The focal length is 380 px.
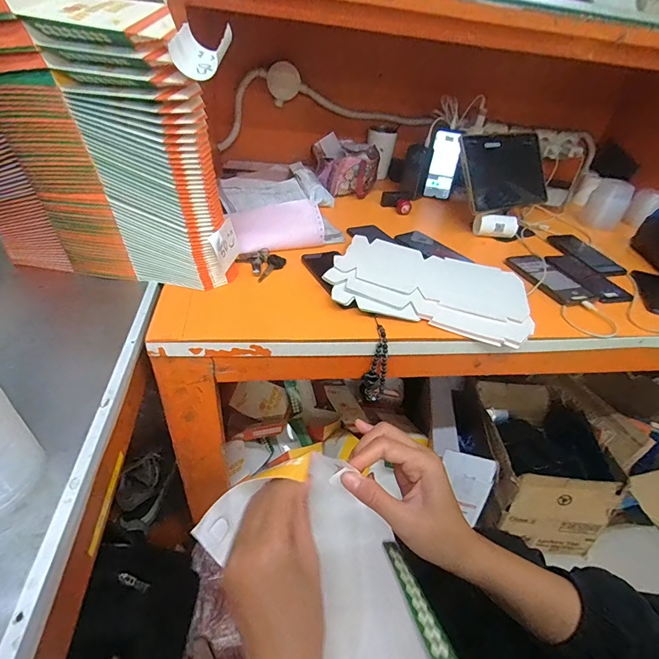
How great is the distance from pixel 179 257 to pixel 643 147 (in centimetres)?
131.6

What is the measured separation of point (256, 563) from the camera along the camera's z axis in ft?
0.73

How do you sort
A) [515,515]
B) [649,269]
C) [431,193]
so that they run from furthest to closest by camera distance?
[431,193]
[515,515]
[649,269]

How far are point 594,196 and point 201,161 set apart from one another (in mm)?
1063

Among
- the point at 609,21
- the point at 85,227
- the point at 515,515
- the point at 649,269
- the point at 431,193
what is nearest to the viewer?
the point at 85,227

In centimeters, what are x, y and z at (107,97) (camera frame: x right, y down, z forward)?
(-24.5, -25.6, 42.1)

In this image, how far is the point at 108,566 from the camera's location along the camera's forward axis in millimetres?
598

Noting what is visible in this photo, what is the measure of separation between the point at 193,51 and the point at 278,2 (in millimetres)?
242

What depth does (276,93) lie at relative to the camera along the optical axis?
3.247 ft

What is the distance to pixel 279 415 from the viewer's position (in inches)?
41.98

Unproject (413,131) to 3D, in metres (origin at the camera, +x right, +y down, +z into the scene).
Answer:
(0.241, -0.569, 1.094)

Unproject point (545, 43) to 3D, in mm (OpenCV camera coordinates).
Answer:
(389, -515, 688)

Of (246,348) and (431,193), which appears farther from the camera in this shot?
(431,193)

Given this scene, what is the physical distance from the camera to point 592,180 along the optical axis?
1.10m

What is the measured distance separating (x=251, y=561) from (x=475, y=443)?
101.5cm

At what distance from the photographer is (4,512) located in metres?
0.32

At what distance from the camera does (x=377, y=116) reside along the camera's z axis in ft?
3.47

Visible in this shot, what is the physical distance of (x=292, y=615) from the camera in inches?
9.03

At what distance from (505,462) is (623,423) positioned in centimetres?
41.4

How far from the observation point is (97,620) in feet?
1.79

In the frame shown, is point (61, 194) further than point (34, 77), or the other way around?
point (61, 194)

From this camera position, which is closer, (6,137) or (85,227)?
(6,137)

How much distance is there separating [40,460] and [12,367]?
164 millimetres
